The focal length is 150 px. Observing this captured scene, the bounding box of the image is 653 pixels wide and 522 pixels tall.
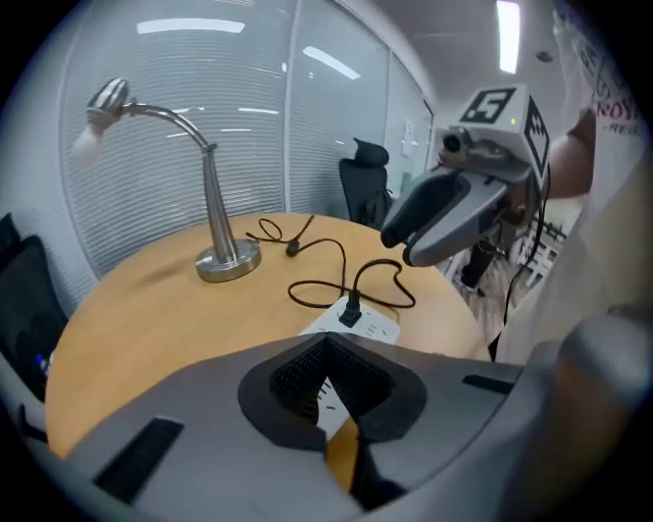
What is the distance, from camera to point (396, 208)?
0.463 ft

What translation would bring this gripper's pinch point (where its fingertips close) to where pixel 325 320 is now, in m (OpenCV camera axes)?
(-0.008, 0.020, 0.061)

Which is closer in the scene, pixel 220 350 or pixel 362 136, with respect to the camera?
pixel 220 350

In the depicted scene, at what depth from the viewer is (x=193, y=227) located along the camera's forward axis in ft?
1.763

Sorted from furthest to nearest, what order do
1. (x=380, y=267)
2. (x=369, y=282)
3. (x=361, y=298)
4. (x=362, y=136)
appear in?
(x=362, y=136)
(x=380, y=267)
(x=369, y=282)
(x=361, y=298)

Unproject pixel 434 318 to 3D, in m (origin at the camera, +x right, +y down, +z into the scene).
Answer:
(0.175, 0.098, 0.210)

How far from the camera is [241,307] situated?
8.46 inches

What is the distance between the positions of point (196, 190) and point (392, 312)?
2.770 ft

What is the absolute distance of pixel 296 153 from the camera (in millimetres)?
787

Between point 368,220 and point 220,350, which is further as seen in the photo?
point 368,220

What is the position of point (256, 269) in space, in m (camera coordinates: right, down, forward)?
(-0.143, 0.024, 0.302)

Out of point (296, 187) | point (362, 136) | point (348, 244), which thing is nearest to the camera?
point (348, 244)

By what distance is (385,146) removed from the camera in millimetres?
1321

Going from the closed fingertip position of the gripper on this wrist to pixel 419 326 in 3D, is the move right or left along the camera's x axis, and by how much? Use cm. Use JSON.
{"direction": "right", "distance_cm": 13.2}

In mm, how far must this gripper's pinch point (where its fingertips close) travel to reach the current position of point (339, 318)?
65

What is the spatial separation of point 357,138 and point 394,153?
749mm

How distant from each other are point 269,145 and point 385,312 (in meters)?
0.892

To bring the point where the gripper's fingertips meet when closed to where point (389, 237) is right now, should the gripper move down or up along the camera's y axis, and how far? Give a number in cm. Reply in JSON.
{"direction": "up", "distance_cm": 7.4}

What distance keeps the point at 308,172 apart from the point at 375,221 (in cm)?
53.1

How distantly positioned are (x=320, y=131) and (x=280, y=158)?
0.348 metres

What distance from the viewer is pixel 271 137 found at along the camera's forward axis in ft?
2.137

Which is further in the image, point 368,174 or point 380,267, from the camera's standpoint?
point 368,174

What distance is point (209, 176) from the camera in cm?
22.2

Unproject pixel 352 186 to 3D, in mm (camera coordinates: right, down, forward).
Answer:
(169, -455, 912)

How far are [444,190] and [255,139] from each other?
84.6cm

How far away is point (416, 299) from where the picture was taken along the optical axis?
0.250 meters

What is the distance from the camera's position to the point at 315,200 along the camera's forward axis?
3.426ft
